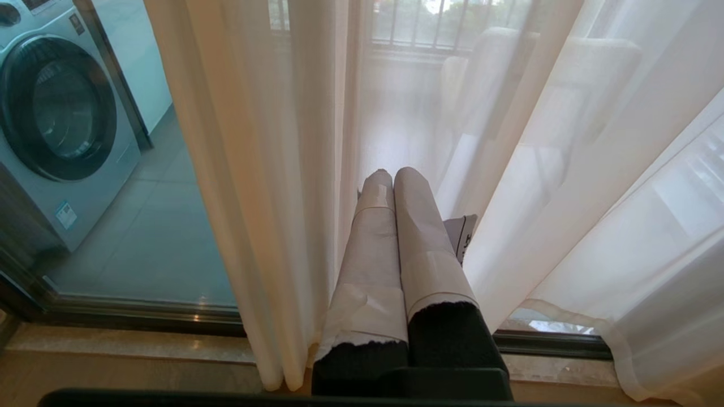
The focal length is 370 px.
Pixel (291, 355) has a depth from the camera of 90 cm.
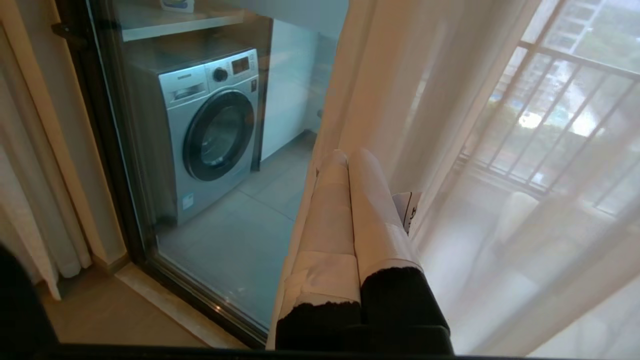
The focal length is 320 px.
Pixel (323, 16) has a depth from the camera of 54 cm.
